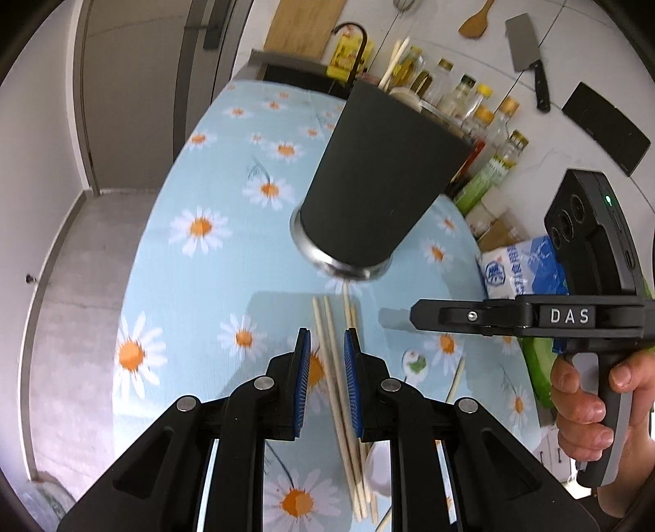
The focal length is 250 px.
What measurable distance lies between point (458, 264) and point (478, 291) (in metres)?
0.049

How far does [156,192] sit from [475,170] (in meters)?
1.631

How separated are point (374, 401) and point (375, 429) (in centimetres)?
1.1

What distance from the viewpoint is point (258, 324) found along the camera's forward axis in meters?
0.188

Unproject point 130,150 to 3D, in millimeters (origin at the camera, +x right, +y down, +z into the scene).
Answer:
(-1105, -688, 956)

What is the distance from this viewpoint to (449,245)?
13.80 inches

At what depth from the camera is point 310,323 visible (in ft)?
0.672

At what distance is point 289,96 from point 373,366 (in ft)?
2.081

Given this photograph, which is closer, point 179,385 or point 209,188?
point 179,385

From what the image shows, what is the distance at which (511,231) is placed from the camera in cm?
31.6

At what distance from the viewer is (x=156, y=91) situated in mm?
751

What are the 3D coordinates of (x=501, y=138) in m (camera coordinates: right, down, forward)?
(0.307, -0.241, 0.327)

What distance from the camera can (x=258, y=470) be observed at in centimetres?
4.7

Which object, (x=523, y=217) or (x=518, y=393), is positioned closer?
(x=518, y=393)

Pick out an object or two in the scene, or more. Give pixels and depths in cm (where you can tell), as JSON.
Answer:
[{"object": "blue-white bag", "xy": [523, 269], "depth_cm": 29.4}, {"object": "tall black cup", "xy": [377, 180], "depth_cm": 16.7}, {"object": "wooden spatula", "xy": [477, 20]}, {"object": "cleaver", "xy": [528, 61]}, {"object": "daisy tablecloth", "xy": [196, 262], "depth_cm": 19.7}]

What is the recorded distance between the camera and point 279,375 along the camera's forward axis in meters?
0.087

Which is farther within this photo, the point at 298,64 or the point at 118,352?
the point at 298,64

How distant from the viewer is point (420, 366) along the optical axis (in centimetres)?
21.5
